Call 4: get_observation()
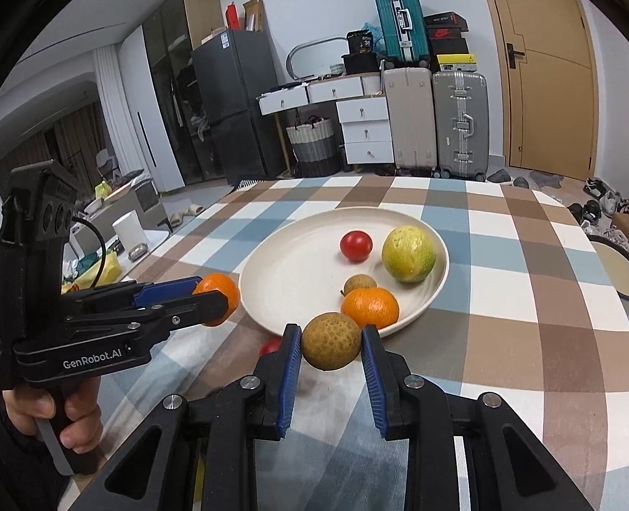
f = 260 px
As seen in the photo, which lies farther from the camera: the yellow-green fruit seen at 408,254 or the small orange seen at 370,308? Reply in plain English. The yellow-green fruit is more distant.
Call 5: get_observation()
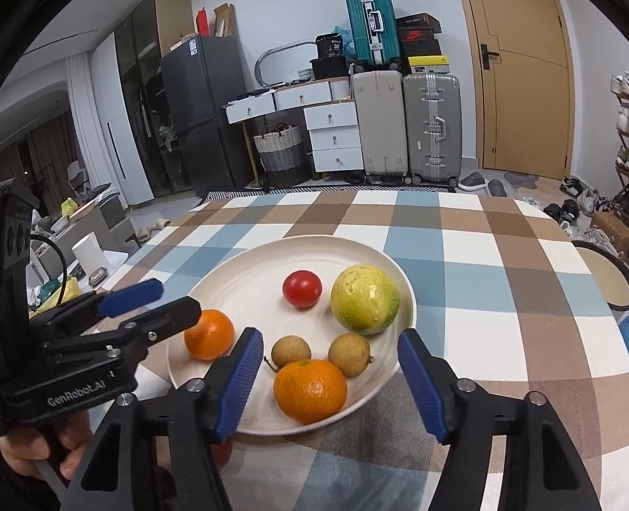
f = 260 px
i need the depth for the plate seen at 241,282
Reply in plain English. It's about 256mm away.
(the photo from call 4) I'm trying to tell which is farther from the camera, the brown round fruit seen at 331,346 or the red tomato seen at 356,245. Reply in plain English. The more distant is the red tomato.
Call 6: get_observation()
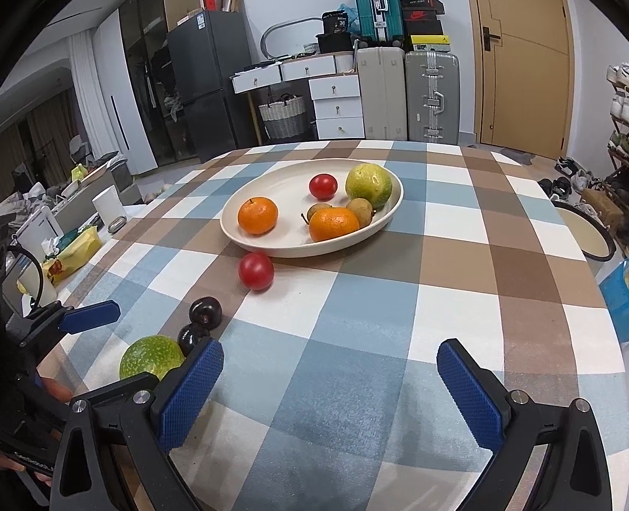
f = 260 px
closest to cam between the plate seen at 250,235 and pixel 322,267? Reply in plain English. Going with pixel 322,267.
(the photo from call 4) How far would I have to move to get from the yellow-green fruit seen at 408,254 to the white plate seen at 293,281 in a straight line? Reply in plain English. I get 118mm.
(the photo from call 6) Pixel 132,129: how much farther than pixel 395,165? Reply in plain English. 2147mm more distance.
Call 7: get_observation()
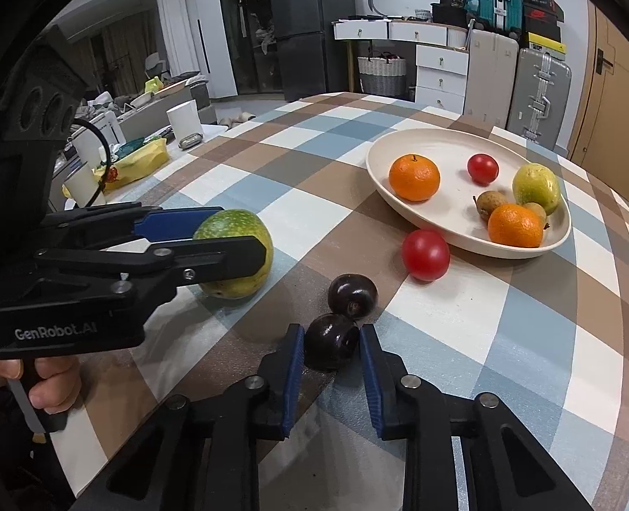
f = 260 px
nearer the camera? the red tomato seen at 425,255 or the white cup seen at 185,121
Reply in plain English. The red tomato, it seems.
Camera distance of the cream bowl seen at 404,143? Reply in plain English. Roughly 248mm.
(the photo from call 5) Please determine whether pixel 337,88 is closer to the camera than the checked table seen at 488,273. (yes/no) No
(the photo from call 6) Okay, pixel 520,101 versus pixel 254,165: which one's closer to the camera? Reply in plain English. That would be pixel 254,165.
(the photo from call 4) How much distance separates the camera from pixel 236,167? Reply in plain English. That's 2451mm.
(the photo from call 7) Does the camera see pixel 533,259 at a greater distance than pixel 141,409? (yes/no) Yes
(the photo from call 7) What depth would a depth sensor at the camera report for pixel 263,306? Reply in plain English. 152mm.
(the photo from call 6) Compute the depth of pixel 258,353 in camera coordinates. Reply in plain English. Pixel 258,353 sits about 163mm away.
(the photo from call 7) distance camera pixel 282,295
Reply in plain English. Its depth is about 155mm.
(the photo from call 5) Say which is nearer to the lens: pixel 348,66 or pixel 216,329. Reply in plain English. That's pixel 216,329.
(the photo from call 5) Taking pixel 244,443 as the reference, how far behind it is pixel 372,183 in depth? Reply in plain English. Just about 1679mm.
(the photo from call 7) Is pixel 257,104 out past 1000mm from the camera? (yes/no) Yes
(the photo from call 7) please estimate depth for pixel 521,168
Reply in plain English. I'd say 166mm.
